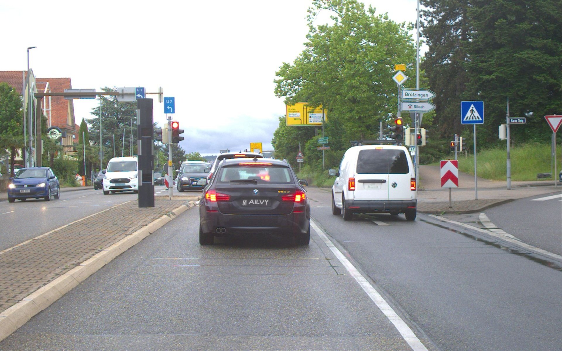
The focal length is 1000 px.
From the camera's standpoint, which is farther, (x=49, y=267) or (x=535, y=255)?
(x=535, y=255)

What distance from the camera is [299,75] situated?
7293 cm

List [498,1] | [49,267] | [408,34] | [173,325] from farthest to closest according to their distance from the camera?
[498,1], [408,34], [49,267], [173,325]

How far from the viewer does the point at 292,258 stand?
14.8 meters

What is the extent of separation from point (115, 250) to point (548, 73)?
6298 cm

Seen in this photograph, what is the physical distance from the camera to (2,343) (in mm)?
7759

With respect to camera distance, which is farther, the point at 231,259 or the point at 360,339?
the point at 231,259

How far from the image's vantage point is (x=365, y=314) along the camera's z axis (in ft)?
31.3

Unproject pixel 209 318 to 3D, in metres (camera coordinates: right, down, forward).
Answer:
(-0.65, 1.35, 9.29)

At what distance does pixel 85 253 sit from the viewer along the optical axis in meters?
13.9

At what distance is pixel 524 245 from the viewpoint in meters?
17.4

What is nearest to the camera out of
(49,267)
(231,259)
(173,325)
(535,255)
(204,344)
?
(204,344)

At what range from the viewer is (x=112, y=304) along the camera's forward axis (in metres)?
9.96

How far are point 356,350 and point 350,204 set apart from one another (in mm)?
16579

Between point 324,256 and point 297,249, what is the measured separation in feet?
4.00

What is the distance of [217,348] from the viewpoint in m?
7.88

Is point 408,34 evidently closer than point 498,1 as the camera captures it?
Yes

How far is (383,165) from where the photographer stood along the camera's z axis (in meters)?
23.4

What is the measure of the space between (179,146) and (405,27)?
33596 millimetres

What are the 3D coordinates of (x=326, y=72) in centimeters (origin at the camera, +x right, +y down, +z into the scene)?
(346, -728, 7356)

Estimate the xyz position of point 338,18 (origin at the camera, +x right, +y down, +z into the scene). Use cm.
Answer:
(412, -1060, 6982)

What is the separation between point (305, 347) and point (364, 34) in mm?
65378

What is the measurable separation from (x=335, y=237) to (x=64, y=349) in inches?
443
